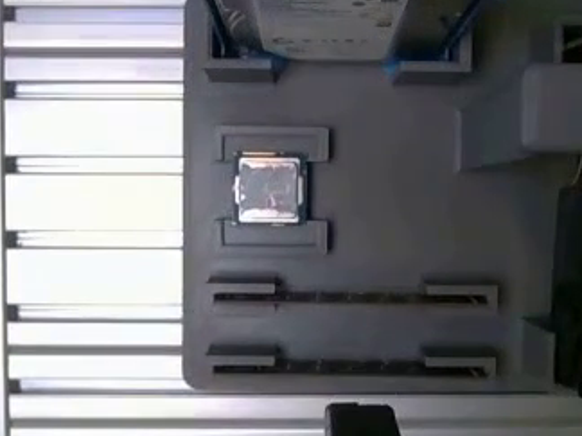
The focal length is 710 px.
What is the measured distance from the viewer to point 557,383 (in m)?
0.327

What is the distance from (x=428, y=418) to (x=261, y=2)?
233 millimetres

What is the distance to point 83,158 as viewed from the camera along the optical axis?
0.377 metres

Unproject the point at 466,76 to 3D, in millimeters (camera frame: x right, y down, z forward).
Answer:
(90, -73, 363)

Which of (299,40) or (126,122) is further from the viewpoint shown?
(126,122)

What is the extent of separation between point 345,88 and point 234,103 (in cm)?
5.7

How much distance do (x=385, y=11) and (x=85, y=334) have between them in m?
0.228

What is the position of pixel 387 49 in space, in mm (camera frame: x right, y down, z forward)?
(45, -78, 331)

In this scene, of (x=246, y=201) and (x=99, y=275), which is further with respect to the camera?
(x=99, y=275)

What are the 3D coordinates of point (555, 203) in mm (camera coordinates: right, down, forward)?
(137, -7, 363)

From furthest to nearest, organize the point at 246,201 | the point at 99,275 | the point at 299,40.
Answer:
the point at 99,275 > the point at 246,201 > the point at 299,40

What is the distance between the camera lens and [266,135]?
1.169 feet

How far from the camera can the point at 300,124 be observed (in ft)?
1.195

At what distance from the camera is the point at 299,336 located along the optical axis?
0.366 m

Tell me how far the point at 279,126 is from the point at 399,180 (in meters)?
0.068

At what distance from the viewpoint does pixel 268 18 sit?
0.289 meters

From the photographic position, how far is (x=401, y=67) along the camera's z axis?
329mm

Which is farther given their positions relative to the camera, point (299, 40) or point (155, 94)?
point (155, 94)

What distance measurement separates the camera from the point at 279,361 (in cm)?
36.4

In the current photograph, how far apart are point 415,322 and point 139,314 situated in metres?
0.146

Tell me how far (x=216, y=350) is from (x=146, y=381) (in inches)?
1.98

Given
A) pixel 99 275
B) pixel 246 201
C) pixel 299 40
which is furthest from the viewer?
pixel 99 275

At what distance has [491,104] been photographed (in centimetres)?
29.5
